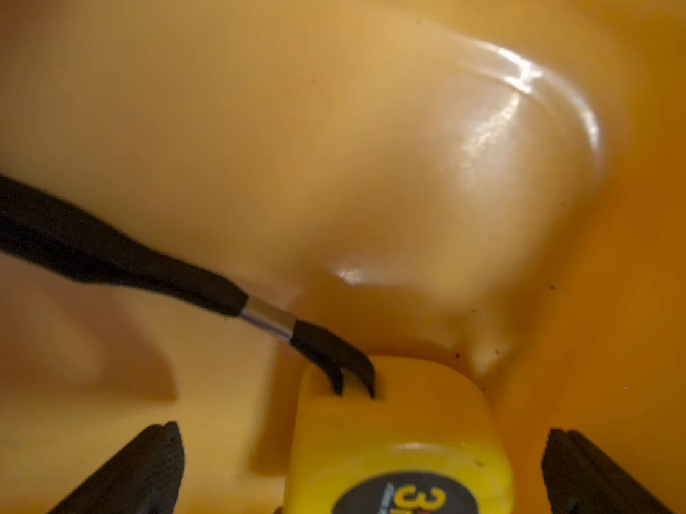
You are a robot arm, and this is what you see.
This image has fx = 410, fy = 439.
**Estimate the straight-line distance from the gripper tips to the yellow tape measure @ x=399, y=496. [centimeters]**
1.1 centimeters.

